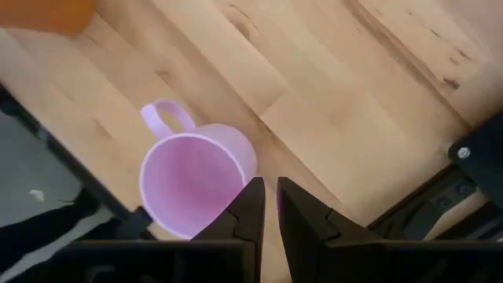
Numbering the items starting from the image's right edge, which gets number 1, the handle seen at (167,105) or the orange mug seen at (56,16)? The handle.
If I'm facing the camera, should I look to my left or right of the orange mug seen at (56,16) to find the handle seen at (167,105)? Left.
